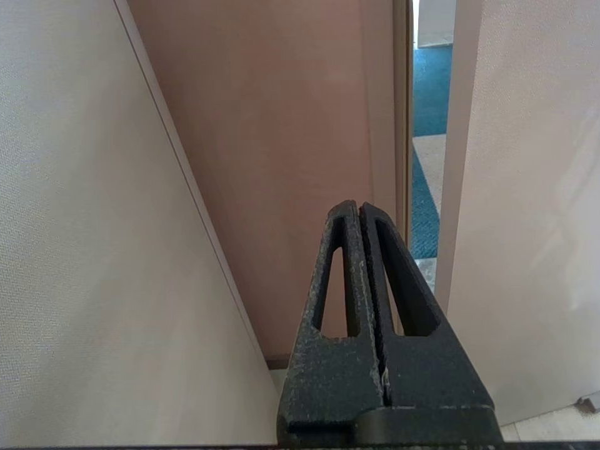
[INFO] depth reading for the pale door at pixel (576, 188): 42.7 centimetres
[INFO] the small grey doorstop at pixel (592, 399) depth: 77.5 centimetres
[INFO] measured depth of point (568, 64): 33.9 centimetres
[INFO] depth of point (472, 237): 45.4 centimetres
